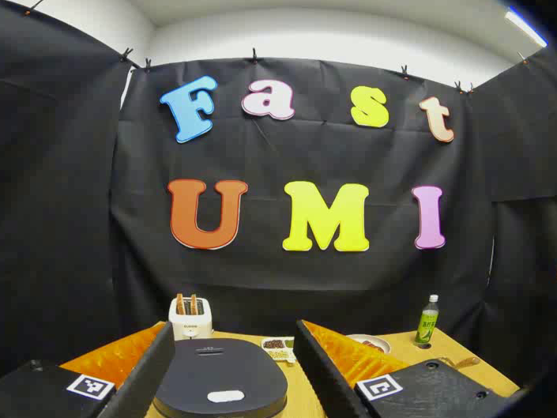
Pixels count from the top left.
<question>Work out how far the small dish at (278, 346) is from the camera's viewpoint.</question>
<answer>70.9 cm.</answer>
<question>Looking at this photo, what's the depth of the point at (302, 34)?</question>
<answer>143.3 cm.</answer>
<question>What's the distance from my viewpoint to the point at (147, 306)?</question>
<answer>87.6 cm.</answer>
<question>How far is the point at (283, 132) from where the picture was taken?</question>
<answer>99.8 cm.</answer>
<question>In this picture, how far from the camera is the pale button at (225, 396)?</question>
<answer>24.1 cm.</answer>
<question>Along the viewing direction, how far away is the white toaster at (190, 317)?</question>
<answer>59.4 cm.</answer>
<question>From the camera, how far is the point at (347, 152)?</question>
<answer>100.2 cm.</answer>
<question>What is the depth value of the point at (218, 173)?</question>
<answer>96.9 cm.</answer>
